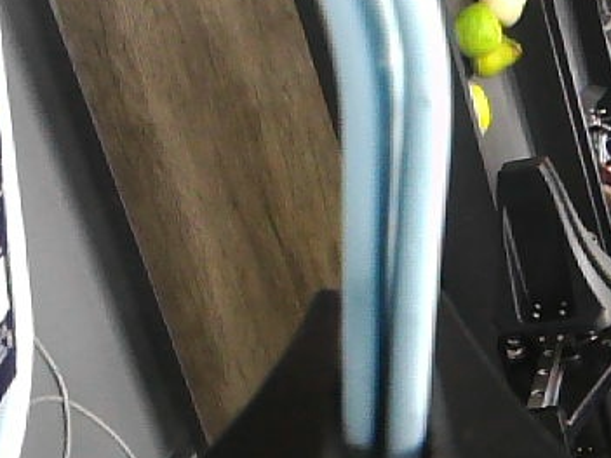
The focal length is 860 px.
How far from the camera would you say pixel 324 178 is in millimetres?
1234

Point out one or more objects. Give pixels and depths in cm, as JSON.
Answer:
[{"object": "blue handle", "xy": [378, 188], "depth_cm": 8.3}]

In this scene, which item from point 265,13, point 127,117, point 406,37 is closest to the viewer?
point 406,37

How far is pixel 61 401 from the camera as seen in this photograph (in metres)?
1.398

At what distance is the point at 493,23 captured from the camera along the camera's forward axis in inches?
48.20

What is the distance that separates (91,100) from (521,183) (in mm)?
1069

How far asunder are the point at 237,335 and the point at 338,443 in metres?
1.339

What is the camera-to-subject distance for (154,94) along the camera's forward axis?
1289 millimetres

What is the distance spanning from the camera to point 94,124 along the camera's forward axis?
1353 mm

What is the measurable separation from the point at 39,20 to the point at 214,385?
0.645 meters

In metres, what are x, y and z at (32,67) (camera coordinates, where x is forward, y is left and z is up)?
(1.359, 0.421, 0.252)

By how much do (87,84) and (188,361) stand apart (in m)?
0.478

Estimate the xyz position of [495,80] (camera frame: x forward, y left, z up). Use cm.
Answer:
(143.2, -32.4, 25.2)

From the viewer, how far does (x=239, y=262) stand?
53.03 inches

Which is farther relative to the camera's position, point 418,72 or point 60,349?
point 60,349

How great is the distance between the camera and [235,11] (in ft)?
3.884

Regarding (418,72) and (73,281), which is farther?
(73,281)

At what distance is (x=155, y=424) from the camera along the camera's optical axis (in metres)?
1.574
